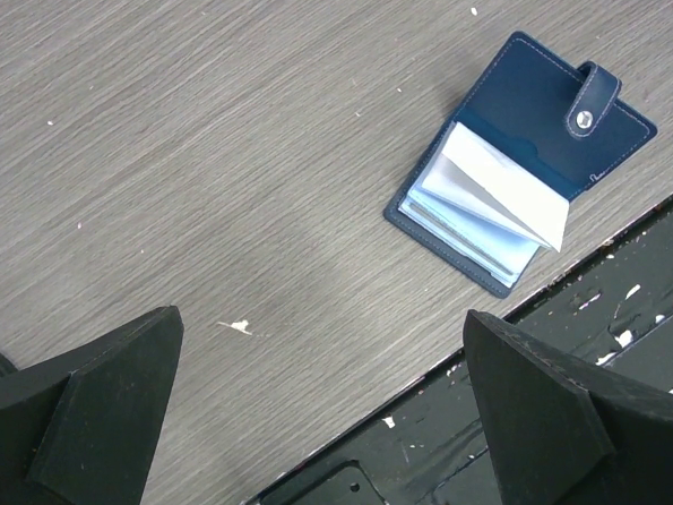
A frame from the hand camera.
Not the pixel distance, the real one: how far is the spot at (101,152) from the spot at (279,143)?
A: 6.7 cm
B: 12.1 cm
=> B
Depth check: which is nearer the camera, the spot at (101,152) or the spot at (669,488)?
A: the spot at (101,152)
B: the spot at (669,488)
=> B
Using depth, how far is the spot at (578,193) from the spot at (196,421)?
A: 17.4 cm
B: 30.4 cm
C: 10.0 cm
=> B
Please give distance of the spot at (669,488) from the spot at (404,119).
A: 9.1 cm
B: 13.7 cm
C: 30.8 cm
D: 20.5 cm
=> C
